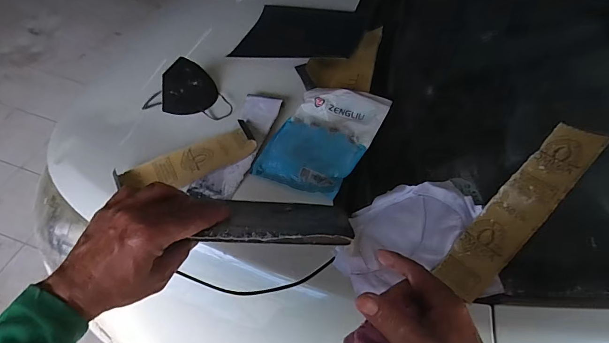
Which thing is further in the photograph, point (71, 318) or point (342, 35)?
point (342, 35)

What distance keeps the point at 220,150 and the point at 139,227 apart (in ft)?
1.12

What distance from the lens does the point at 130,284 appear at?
328mm

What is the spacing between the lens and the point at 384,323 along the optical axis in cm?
30.2

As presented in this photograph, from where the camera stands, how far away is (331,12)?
90.7 centimetres

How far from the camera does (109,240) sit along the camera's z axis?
32.6cm

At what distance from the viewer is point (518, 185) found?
1.661 ft

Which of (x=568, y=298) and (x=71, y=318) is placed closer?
(x=71, y=318)

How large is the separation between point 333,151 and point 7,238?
71.56 inches

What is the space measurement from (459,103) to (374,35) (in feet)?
0.86

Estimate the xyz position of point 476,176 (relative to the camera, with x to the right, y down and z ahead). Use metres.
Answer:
(0.256, 0.007, 0.543)

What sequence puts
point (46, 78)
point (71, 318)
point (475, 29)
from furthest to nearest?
point (46, 78)
point (475, 29)
point (71, 318)

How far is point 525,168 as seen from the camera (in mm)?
513

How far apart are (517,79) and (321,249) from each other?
454 mm

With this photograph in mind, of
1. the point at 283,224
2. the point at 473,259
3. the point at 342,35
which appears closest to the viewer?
the point at 283,224

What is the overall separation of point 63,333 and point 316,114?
18.85 inches

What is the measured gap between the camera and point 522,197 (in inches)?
19.49

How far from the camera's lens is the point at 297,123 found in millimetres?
652

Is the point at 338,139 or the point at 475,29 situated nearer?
the point at 338,139

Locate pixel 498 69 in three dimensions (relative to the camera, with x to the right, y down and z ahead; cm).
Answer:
(35.6, -18.6, 67.0)

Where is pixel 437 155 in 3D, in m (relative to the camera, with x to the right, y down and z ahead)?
(0.216, -0.026, 0.598)

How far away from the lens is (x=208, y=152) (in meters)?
0.66

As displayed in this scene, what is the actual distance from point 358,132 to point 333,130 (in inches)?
1.72
